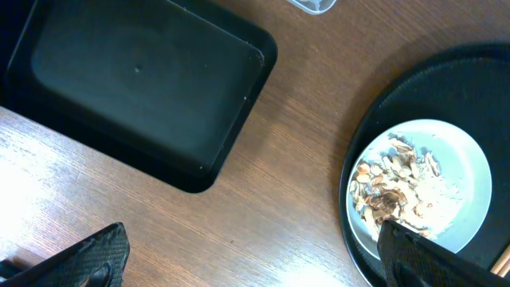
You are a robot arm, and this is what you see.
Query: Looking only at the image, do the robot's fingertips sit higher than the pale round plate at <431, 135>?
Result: no
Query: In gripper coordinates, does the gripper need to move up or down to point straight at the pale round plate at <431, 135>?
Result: down
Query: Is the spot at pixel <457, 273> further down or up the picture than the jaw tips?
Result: down
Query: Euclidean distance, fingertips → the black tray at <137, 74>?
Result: roughly 263 mm
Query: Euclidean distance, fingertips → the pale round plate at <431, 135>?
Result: roughly 320 mm
